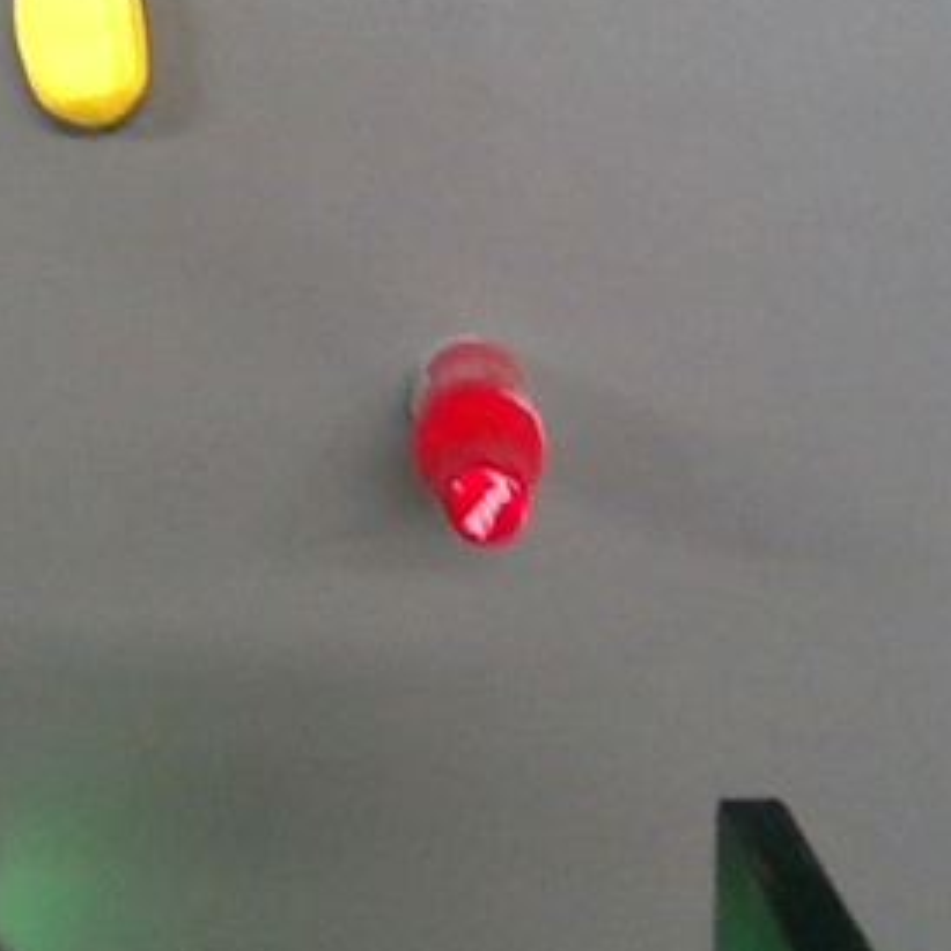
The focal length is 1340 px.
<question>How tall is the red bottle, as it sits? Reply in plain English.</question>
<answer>Its top is 18.7cm up.</answer>
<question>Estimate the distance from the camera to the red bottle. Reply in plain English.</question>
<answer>That's 47.7cm.</answer>
